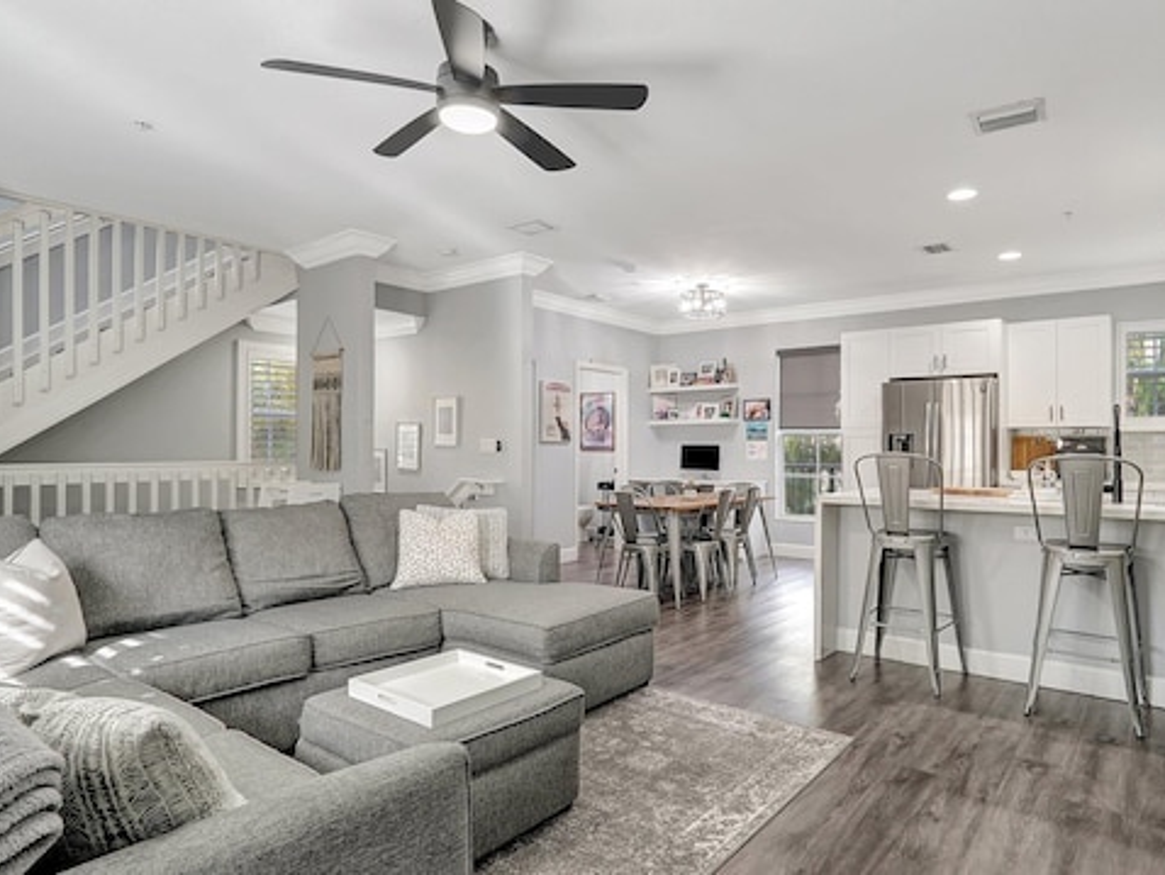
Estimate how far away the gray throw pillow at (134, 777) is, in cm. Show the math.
Edge pixels: (56, 850), (235, 787)
Actual size ~ 26.2 cm
Size in pixels = sqrt((235 - 56)**2 + (850 - 787)**2) = 190 px
Focal length ~ 730 px
Depth = focal length * actual size / size in pixels = 730 * 26.2 / 190 = 100.7 cm
